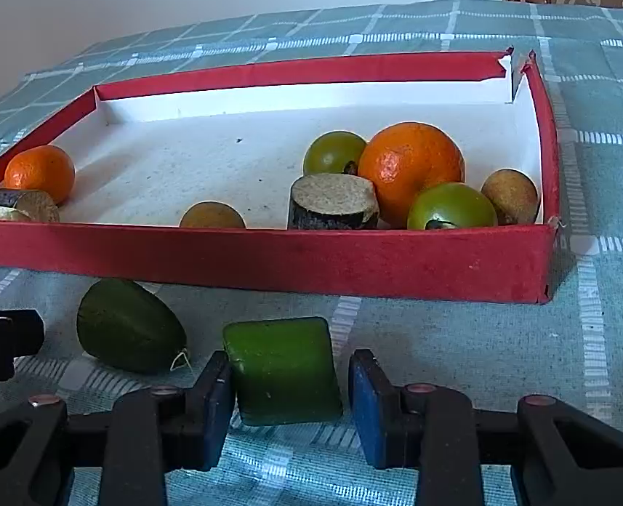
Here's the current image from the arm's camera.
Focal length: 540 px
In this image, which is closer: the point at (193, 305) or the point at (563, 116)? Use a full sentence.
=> In the comparison between the point at (193, 305) and the point at (563, 116), the closer to the camera is the point at (193, 305).
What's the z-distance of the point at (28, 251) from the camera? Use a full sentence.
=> The image puts the point at (28, 251) at a depth of 24 cm.
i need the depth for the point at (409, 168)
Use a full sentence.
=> The point at (409, 168) lies at roughly 21 cm from the camera.
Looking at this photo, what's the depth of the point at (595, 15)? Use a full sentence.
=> In camera coordinates, the point at (595, 15) has a depth of 50 cm.
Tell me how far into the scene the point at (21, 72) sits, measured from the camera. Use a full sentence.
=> Measured from the camera, the point at (21, 72) is 94 cm away.
